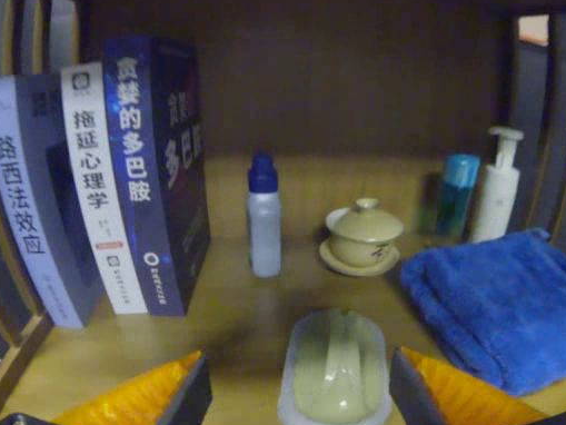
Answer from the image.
the camera and the countertop located at <239, 308> more than 5 inches apart? (Y/N)
Y.
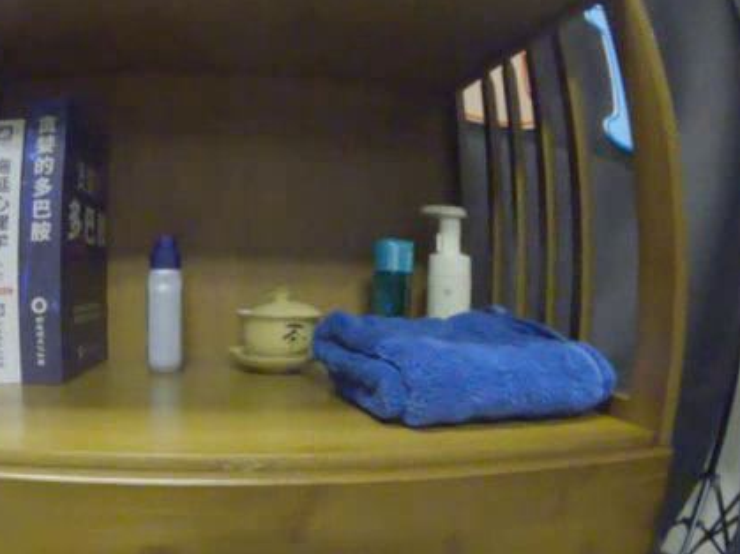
the camera and the spot at pixel <166, 480> more than 12 inches apart? (Y/N)
N.
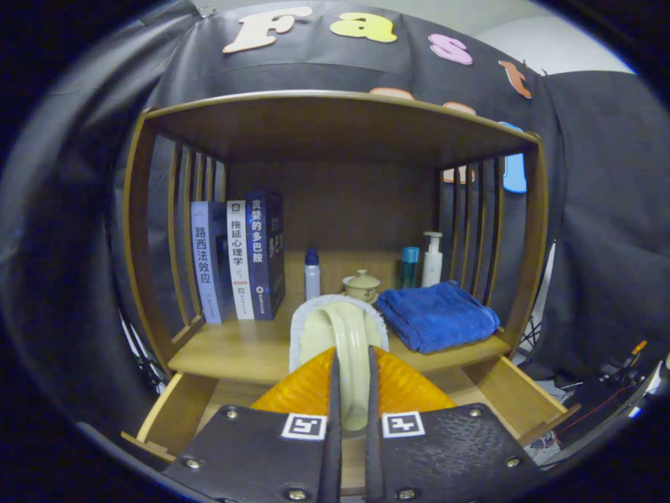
the camera and the pale green round plate located at <342, 335> more than 10 inches apart? (Y/N)
N.
